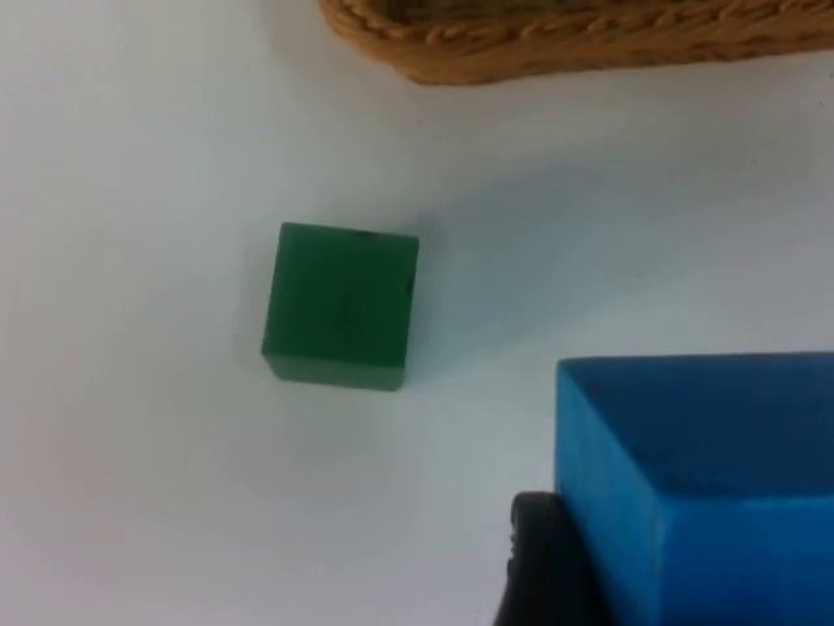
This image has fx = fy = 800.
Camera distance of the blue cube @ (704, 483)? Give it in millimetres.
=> approx. 76mm
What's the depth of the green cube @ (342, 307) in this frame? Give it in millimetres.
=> approx. 278mm
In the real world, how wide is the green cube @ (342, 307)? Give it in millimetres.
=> approx. 49mm
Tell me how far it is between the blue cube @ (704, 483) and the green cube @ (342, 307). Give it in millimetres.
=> approx. 210mm
